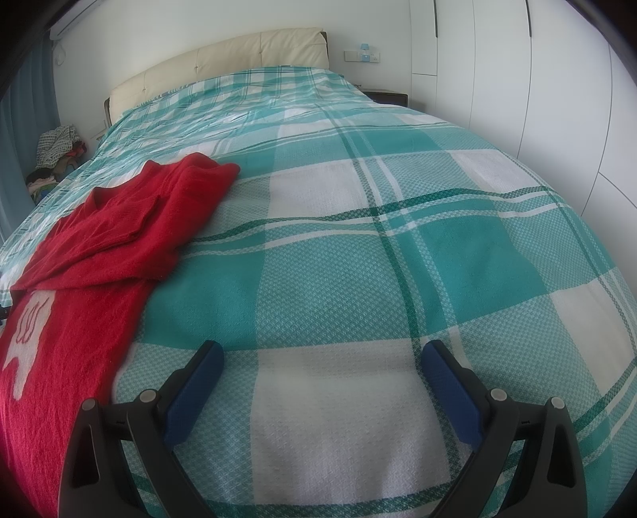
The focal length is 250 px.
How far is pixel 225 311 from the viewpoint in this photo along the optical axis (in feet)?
0.362

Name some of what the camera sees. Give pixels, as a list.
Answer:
- headboard (223, 56)

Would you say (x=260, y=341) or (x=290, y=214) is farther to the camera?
(x=290, y=214)

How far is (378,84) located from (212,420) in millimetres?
1984

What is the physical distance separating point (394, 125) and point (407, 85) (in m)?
1.742

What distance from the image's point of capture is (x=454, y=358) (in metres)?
0.078

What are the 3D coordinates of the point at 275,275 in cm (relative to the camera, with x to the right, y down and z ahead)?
(-2.3, 0.0, 12.4)

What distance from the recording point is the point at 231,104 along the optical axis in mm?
871

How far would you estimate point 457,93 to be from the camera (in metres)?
0.919

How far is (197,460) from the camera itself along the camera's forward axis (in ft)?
0.202

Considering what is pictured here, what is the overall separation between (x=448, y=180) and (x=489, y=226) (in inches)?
2.27

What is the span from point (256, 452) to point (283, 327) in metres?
0.054

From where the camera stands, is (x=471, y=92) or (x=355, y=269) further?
(x=471, y=92)

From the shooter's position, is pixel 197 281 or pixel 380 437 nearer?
pixel 380 437

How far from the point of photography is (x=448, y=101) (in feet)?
3.364

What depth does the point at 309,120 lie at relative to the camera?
12.96 inches

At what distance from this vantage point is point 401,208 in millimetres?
156
